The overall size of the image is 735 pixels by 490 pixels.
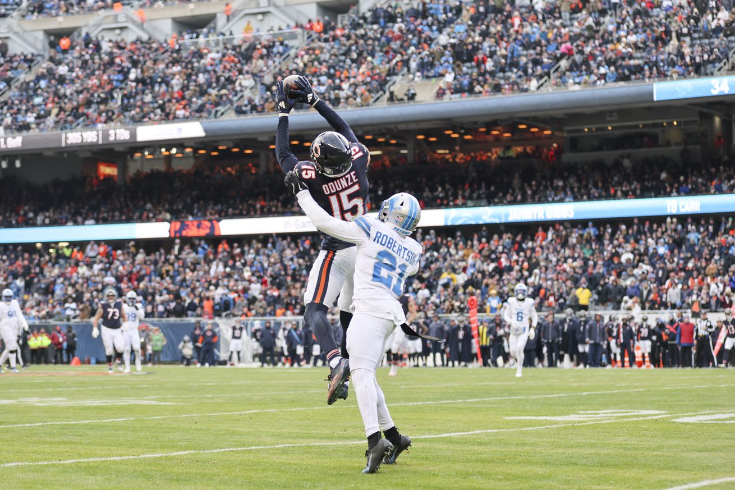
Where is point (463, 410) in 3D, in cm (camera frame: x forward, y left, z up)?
(1218, -112, -193)

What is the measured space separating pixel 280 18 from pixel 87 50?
32.3 feet

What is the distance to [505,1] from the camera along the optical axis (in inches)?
1684

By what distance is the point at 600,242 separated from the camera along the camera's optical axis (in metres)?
35.9

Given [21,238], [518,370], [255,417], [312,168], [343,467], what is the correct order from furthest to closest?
1. [21,238]
2. [518,370]
3. [255,417]
4. [312,168]
5. [343,467]

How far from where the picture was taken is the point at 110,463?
731 centimetres

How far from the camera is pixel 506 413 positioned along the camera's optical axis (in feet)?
37.5

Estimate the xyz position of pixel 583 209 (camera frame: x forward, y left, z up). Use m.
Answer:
(37.88, -7.85, 1.28)

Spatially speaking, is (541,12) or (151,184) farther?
(151,184)

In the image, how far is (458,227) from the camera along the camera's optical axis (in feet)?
138

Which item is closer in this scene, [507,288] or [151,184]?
[507,288]

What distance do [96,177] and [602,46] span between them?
26527 millimetres

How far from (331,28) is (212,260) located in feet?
40.9

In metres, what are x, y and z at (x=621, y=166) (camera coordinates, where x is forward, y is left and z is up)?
(39.59, -9.63, 2.96)

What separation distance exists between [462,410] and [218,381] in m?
9.57

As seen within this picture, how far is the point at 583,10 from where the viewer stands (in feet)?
131

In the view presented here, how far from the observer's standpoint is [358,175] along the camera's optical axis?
9.26 meters

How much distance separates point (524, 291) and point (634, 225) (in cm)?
1417

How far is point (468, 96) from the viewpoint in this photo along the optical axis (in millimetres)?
39000

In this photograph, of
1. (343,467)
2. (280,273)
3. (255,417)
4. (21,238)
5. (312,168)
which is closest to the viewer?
(343,467)

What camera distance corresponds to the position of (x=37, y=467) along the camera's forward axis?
708 centimetres

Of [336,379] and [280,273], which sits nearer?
[336,379]

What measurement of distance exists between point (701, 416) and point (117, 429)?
5834mm
